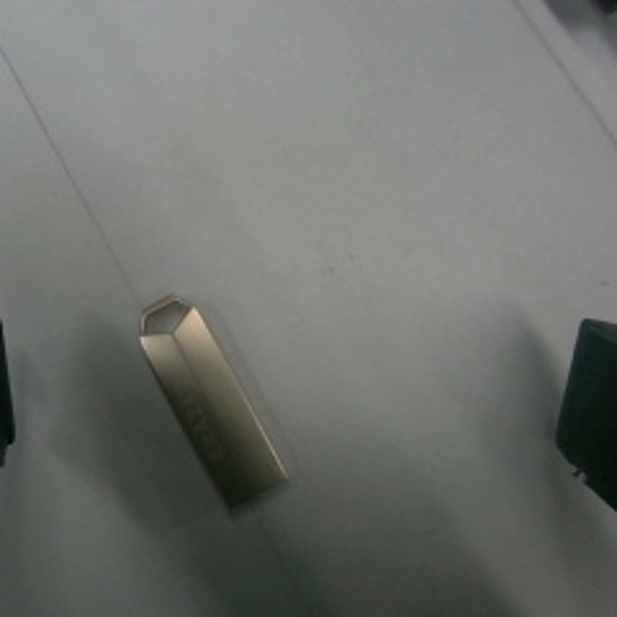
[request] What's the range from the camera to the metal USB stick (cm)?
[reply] 10.3 cm or so.
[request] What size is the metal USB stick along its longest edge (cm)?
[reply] I'd guess 4.0 cm.
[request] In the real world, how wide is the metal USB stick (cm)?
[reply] Maybe 1.3 cm.
